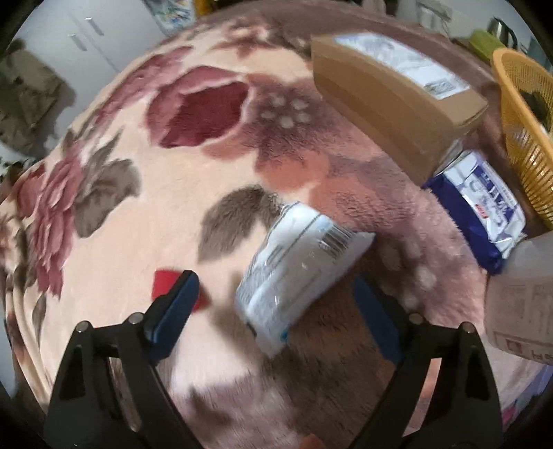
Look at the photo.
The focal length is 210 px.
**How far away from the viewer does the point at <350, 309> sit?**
131mm.

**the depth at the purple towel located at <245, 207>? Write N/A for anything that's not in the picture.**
N/A

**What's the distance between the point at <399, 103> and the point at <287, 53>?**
255mm.

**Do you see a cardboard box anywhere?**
Yes.

